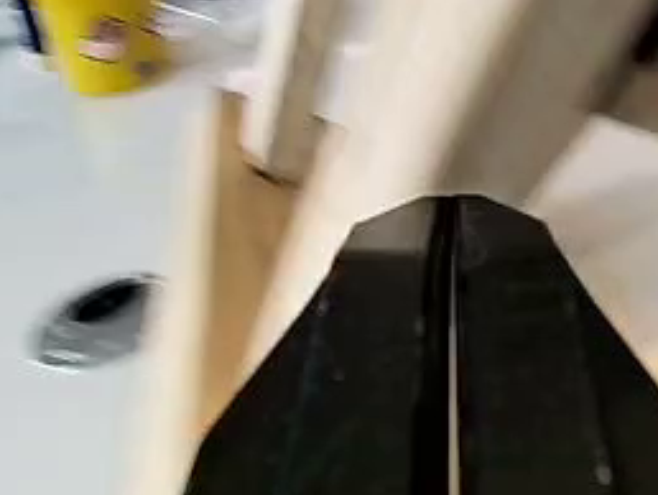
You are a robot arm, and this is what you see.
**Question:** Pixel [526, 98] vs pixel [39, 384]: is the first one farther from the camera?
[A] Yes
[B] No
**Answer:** B

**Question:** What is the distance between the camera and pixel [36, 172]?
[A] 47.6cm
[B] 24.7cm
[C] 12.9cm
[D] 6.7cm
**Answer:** A

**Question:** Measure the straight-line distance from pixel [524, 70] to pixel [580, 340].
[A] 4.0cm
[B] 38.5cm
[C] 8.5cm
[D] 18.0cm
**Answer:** A

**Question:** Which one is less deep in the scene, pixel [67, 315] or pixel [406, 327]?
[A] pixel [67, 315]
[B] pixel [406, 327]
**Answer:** B

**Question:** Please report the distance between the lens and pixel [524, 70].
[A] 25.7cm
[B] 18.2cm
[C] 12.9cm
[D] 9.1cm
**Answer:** D

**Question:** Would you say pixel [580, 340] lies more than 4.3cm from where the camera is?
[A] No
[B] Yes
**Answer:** B

